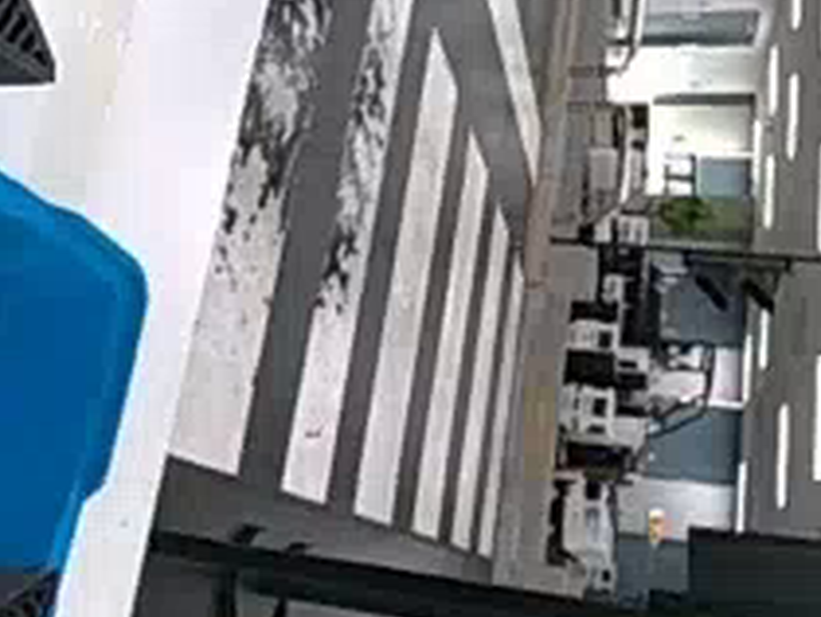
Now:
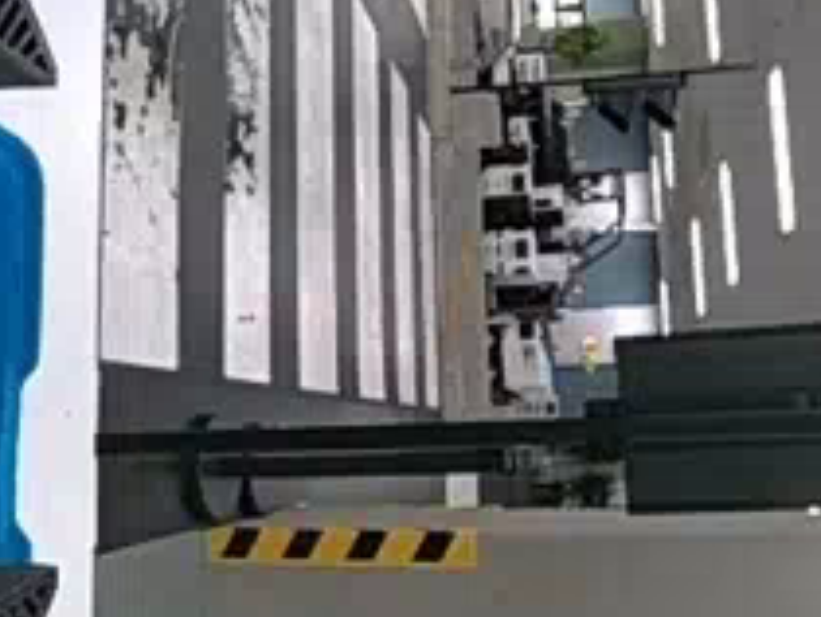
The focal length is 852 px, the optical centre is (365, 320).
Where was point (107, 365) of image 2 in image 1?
[172, 460]
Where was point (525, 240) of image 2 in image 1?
[605, 398]
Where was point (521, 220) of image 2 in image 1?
[604, 378]
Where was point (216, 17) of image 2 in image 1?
[337, 141]
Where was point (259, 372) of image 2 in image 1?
[316, 491]
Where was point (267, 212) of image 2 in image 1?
[352, 332]
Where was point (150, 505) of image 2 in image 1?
[184, 611]
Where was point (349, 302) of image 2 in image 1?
[417, 433]
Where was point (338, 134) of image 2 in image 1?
[434, 267]
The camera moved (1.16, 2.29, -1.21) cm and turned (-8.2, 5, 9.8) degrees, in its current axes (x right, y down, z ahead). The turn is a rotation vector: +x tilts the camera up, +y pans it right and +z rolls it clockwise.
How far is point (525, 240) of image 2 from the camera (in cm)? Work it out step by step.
In image 1: (605, 398)
Lens distortion: small
Without the rotation = (605, 398) rotated by (8.2, -5, -9.8) degrees = (526, 241)
Parallax in x = 526 − 525 = 1 px, too small to triangulate
Depth by eye ≈ 943.9 cm
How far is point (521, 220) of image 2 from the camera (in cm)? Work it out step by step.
In image 1: (604, 378)
Lens distortion: small
Without the rotation = (604, 378) rotated by (8.2, -5, -9.8) degrees = (522, 222)
Parallax in y = 222 − 220 = 2 px, too small to triangulate
Depth by eye ≈ 954.4 cm
